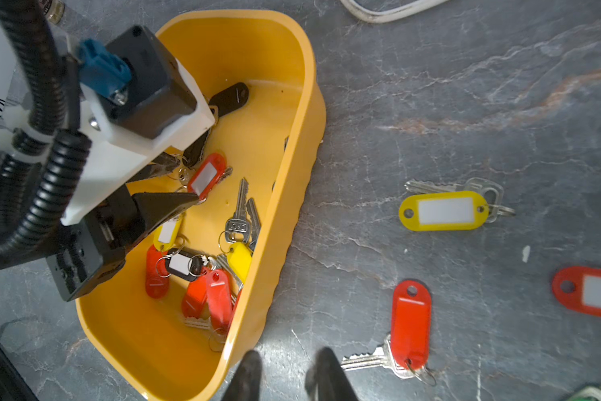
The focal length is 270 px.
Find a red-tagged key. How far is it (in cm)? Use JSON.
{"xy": [410, 327], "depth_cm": 16.9}
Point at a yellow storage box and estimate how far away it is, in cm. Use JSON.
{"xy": [230, 46], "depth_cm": 21.3}
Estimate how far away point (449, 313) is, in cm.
16.3
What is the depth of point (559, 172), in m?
0.15
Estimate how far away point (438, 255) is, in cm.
17.0
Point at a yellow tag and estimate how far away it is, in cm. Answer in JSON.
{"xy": [160, 239], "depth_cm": 25.6}
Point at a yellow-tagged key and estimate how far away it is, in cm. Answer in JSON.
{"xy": [450, 211], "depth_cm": 16.7}
